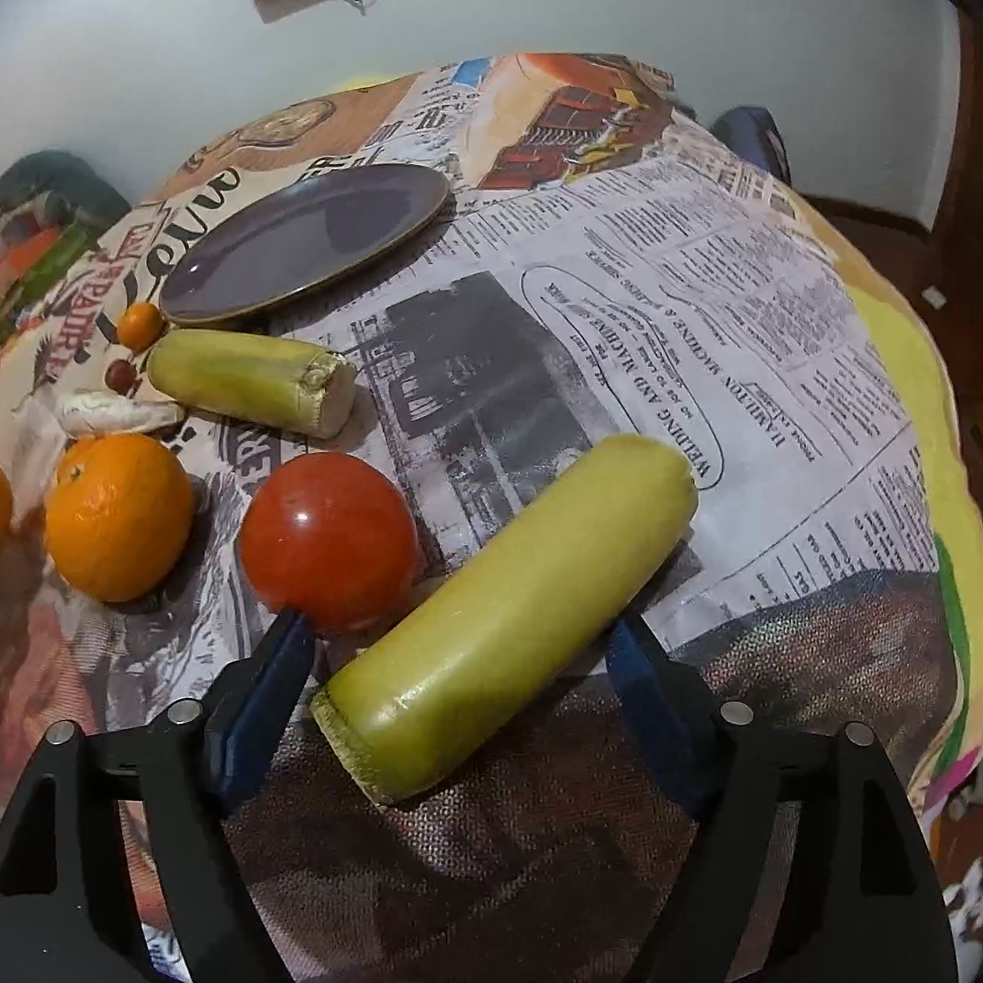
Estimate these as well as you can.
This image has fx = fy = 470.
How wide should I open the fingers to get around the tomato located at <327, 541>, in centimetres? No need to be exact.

5

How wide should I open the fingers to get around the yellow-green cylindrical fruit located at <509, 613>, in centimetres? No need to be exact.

3

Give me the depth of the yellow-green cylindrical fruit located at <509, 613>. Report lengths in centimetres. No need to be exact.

10

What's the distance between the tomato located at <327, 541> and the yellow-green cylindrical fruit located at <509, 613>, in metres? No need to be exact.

0.04

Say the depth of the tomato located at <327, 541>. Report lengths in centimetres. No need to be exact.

10

